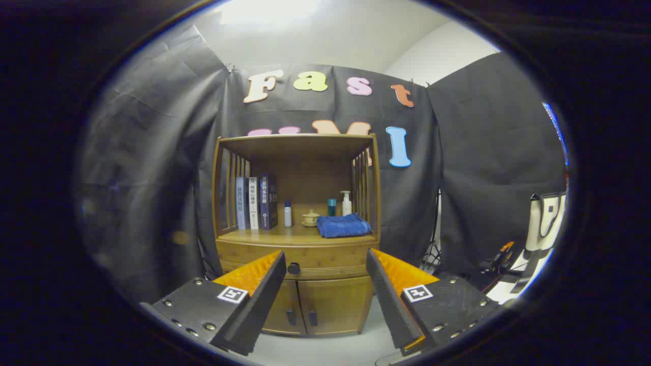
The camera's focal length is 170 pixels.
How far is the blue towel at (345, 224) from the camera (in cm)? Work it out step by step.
True span: about 18.0 cm
Edge pixels: (317, 227), (368, 223)
Apparent span = sqrt((368 - 317)^2 + (227 - 223)^2) = 51 px
Depth = focal length * true span / apparent span = 170 * 18.0 / 51 = 60.0 cm
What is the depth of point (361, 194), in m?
0.72
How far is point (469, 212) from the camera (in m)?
0.77
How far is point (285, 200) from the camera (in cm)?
84.1
